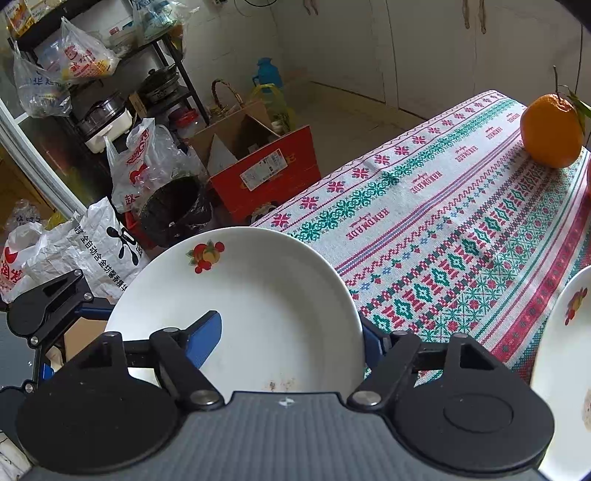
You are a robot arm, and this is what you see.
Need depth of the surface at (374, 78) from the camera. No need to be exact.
1.06 metres
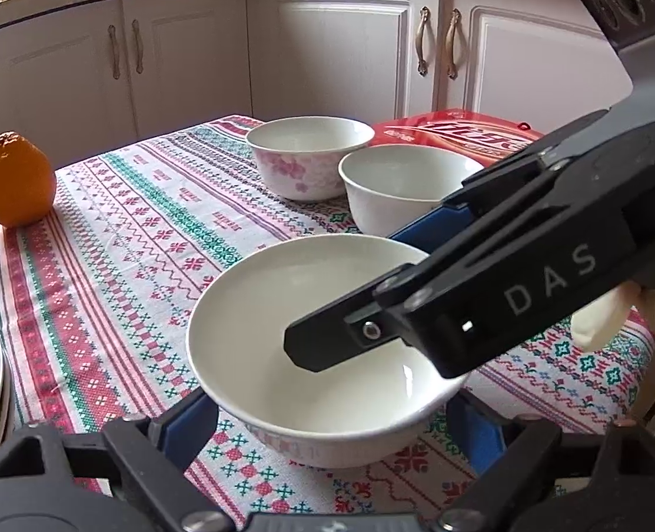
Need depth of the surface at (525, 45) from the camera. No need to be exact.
0.65 metres
